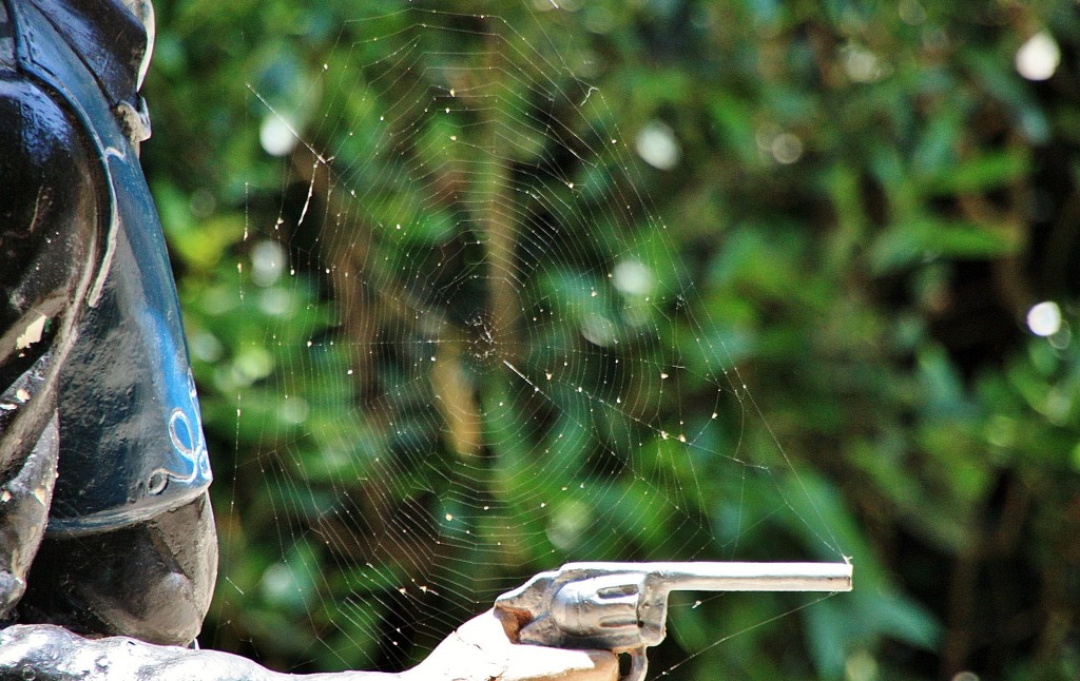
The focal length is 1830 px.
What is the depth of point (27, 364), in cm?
111.0
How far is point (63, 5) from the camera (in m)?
1.228
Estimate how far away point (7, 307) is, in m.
1.095
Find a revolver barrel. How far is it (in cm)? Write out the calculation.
Pixel: (752, 576)
Endpoints: (645, 571), (849, 578)
Span in pixels = sqrt((849 - 645)^2 + (578 - 571)^2) = 204 px
Physical span: about 13.5 cm
Depth = focal length * physical span / span in pixels = 1830 * 13.5 / 204 = 121.1 cm
